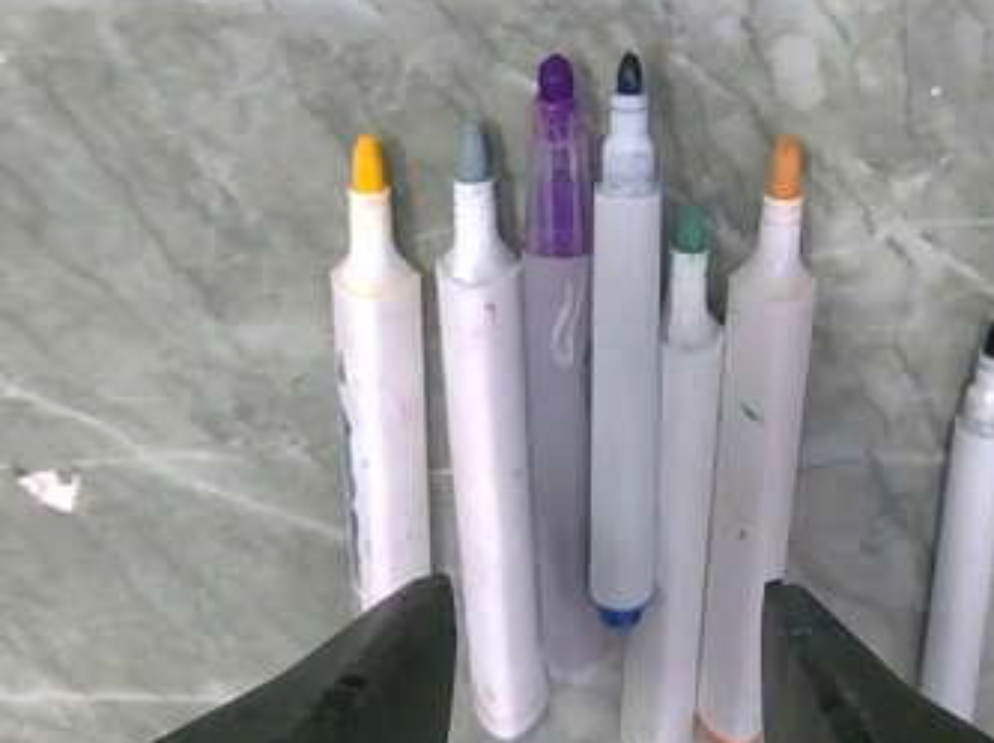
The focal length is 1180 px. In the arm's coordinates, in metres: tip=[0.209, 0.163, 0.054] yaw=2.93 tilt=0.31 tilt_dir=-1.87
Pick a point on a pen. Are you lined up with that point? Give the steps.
Pen: at (625, 431)
Spot straight below the gripper: (603, 474)
Offset right in the image ≈ 0.004 m
Offset up in the image ≈ 0.007 m
Image right, in the arm's axes = (cos(yaw), sin(yaw)) = (cos(2.93), sin(2.93)) = (-0.978, 0.210)
Image up, in the arm's axes = (-sin(yaw), cos(yaw)) = (-0.210, -0.978)
Move = offset right × image right + offset up × image up = 0.004 × (-0.978, 0.210) + 0.007 × (-0.210, -0.978) = (-0.005, -0.006) m
Goal = tip + move = (0.209, 0.163) + (-0.005, -0.006) = (0.204, 0.157) m
Length of the move = √((-0.005)² + (-0.006)²) = 0.008 m
Lined up (within 0.02 m)? 0.008 < 0.02, so yes
